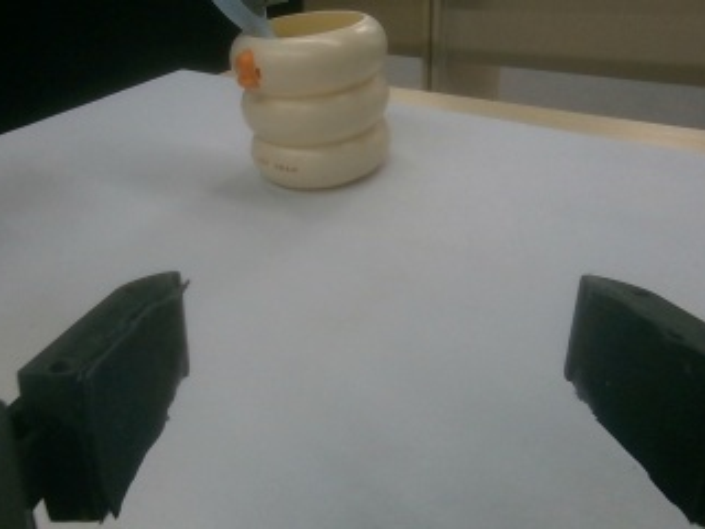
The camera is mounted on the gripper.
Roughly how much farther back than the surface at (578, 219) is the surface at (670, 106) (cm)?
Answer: 118.7 centimetres
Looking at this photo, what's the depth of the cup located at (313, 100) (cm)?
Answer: 29.7 centimetres
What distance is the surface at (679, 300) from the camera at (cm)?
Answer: 22.8 centimetres
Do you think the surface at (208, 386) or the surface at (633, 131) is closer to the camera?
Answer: the surface at (208, 386)
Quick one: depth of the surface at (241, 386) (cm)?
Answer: 20.5 centimetres
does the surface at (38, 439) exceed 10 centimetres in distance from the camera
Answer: no
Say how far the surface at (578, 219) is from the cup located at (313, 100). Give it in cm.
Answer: 17.4 centimetres
